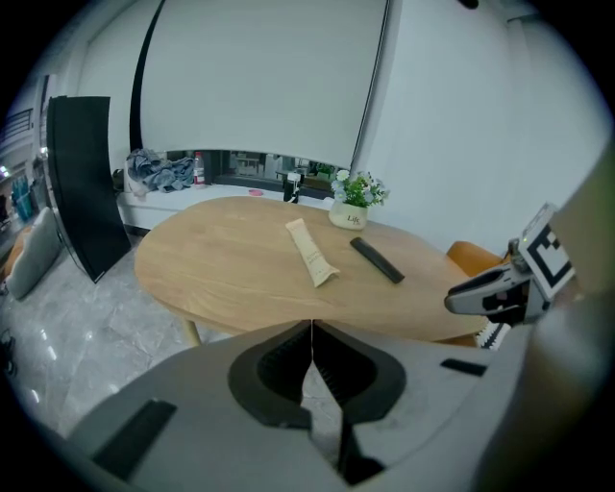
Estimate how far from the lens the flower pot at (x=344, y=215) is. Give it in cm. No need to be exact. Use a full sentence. Looking through the camera, the flower pot at (x=344, y=215) is about 43cm away.
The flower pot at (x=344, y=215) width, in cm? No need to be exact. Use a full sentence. Measured across, the flower pot at (x=344, y=215) comes to 7cm.
